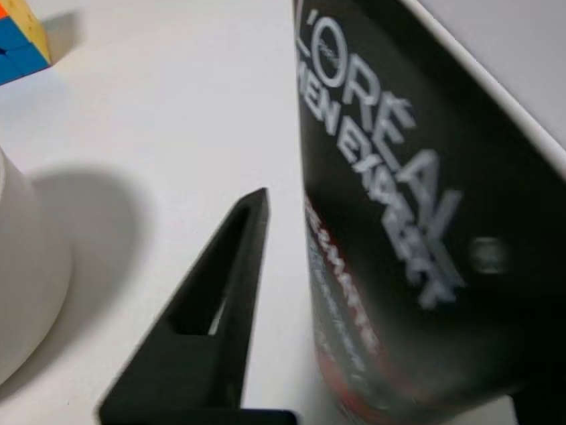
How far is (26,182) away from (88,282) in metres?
0.05

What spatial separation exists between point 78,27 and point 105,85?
0.297ft

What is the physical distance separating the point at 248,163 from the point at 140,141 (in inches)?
2.71

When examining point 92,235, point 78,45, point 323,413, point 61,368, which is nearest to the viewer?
point 323,413

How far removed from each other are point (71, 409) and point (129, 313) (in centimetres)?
3.9

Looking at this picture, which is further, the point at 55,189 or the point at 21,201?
the point at 55,189

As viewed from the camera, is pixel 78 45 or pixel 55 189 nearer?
pixel 55 189

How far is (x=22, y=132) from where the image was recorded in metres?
0.28

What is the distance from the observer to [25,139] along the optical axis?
0.902ft

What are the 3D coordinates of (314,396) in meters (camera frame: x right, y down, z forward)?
(0.012, 0.066, 0.154)

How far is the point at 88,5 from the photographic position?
36.9 cm

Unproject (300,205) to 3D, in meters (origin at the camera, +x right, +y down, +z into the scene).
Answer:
(0.009, -0.003, 0.203)

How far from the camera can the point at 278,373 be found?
0.531 feet

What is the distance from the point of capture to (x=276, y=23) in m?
0.30

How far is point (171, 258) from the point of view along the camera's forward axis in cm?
20.0

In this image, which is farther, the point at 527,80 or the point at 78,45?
the point at 78,45

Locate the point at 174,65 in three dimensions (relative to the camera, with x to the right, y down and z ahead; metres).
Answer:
(-0.069, -0.094, 0.291)

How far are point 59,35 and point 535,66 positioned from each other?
327 millimetres

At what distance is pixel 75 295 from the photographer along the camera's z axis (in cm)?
19.7

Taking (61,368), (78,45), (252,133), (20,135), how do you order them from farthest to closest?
(78,45) → (20,135) → (252,133) → (61,368)

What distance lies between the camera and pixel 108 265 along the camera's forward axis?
204mm

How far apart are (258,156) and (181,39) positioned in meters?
0.13

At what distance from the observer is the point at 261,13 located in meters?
0.31
